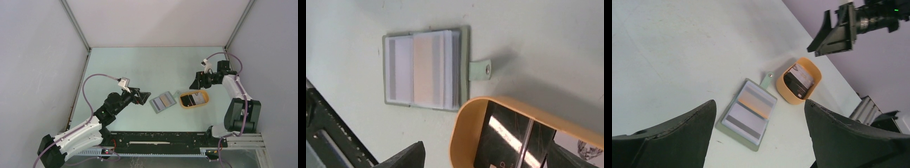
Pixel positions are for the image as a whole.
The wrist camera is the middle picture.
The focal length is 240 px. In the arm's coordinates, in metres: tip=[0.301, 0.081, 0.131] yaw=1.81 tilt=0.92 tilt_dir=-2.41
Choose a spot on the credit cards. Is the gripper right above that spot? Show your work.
Credit cards: pixel (511, 148)
Where the gripper would land: (541, 127)
Gap right in the image ≈ -0.031 m
Gap up in the image ≈ -0.026 m
Image right, in the arm's axes = (cos(yaw), sin(yaw)) = (cos(1.81), sin(1.81)) = (-0.237, 0.972)
Image up, in the arm's axes = (-sin(yaw), cos(yaw)) = (-0.972, -0.237)
Move = gap right · image right + gap up · image up = -0.031 · (-0.237, 0.972) + (-0.026) · (-0.972, -0.237) = (0.033, -0.024) m
Goal = tip + move = (0.301, 0.081) + (0.033, -0.024) = (0.334, 0.057) m
Length of the move = √(0.033² + (-0.024)²) = 0.041 m
Lined up (within 0.02 m)? 0.041 ≥ 0.02, so no
